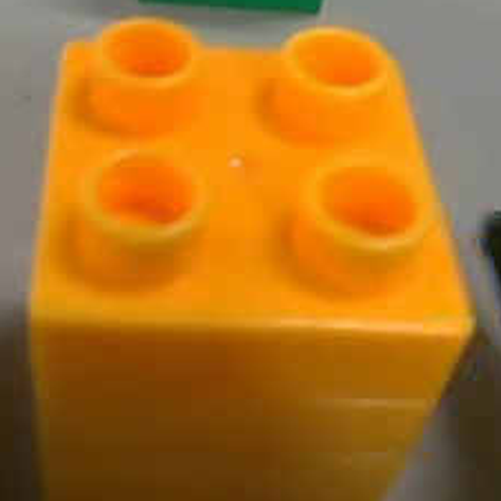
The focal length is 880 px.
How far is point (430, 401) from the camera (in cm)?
6.9
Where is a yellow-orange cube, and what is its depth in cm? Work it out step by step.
Pixel: (254, 315)
Opposite edges: (35, 275), (467, 289)
Apparent size = √((467 - 35)² + (289 - 275)²) = 432 px
Real size ≈ 3.3 cm
Depth = focal length × real size / apparent size = 880 × 3.3 / 432 = 6.7 cm
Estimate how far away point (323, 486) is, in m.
0.08
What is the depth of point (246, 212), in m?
0.07
